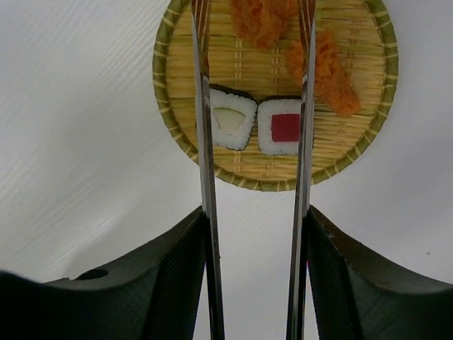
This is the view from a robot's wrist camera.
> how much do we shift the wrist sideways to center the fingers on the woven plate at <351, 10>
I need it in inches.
right 2.6 inches
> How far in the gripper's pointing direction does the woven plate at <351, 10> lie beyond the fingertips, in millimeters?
145 millimeters
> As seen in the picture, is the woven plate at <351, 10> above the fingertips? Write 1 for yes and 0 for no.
1
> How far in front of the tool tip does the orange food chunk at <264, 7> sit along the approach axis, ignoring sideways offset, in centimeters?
11.4 centimeters
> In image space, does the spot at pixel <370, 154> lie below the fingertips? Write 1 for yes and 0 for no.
0
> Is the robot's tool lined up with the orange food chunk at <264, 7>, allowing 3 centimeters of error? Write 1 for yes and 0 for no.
0
